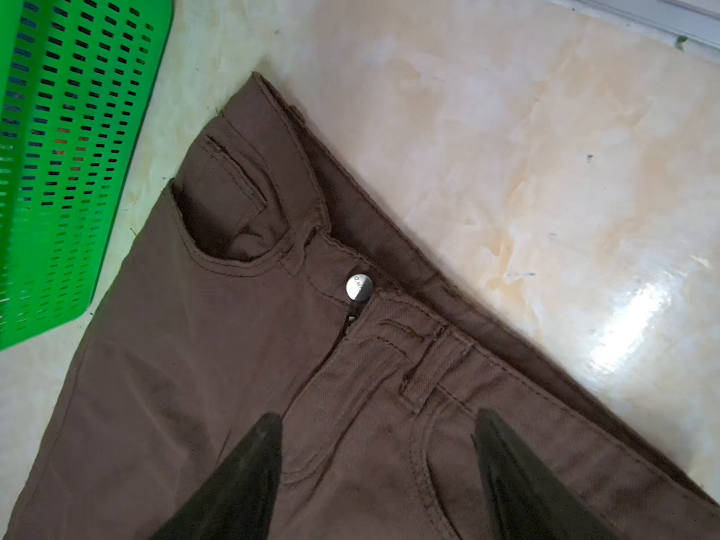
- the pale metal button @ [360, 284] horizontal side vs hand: left
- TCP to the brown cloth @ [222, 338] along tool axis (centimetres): 11.7
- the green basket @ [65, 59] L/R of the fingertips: left
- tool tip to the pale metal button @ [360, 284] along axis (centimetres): 9.4
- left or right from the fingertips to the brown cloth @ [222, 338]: left
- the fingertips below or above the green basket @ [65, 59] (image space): below
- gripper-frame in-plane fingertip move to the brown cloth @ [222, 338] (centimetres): 11.7 to the left, 6.0 down
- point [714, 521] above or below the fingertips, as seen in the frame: below
